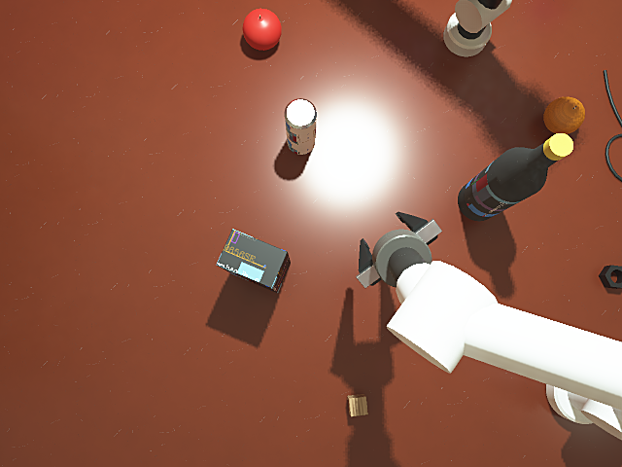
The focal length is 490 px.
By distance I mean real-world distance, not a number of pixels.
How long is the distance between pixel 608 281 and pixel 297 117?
2.023ft

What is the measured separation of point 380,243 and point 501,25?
617mm

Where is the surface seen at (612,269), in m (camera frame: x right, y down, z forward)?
(0.536, 0.065, 0.865)

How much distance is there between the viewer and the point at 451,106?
0.94 metres

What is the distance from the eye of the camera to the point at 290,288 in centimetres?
87.5

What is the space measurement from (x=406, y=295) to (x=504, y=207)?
1.214 ft

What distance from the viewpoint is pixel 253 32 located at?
0.89 metres

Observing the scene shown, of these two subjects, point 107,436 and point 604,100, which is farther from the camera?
point 604,100

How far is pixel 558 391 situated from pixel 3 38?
1209mm

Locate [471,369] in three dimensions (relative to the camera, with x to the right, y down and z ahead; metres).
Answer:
(0.282, 0.238, 0.854)

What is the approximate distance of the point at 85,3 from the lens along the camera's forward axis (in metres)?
0.97

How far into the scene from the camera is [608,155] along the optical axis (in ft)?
3.01

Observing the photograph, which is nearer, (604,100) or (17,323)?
(17,323)

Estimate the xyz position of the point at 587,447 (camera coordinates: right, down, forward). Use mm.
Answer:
(473, 365, 834)

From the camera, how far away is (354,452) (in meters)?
0.83

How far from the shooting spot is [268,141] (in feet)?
3.02

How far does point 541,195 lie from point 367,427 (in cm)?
52.8

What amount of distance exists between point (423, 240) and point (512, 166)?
0.19 metres

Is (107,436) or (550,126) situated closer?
(107,436)

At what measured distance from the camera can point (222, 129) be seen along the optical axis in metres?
0.92

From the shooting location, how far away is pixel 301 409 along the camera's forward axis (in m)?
0.84
